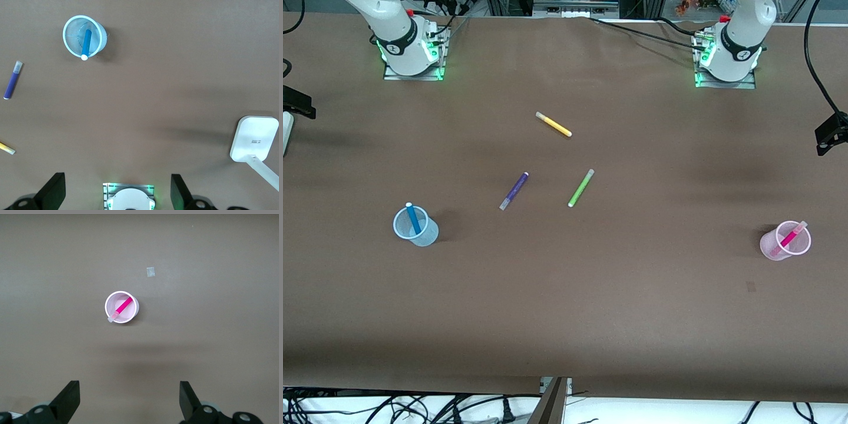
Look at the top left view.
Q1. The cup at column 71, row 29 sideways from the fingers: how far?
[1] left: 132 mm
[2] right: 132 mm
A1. 1

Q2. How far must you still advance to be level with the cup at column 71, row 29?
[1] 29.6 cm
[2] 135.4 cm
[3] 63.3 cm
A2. 1

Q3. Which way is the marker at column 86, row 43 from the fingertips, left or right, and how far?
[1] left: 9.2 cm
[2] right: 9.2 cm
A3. 1

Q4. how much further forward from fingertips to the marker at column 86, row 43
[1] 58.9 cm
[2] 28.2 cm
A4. 2

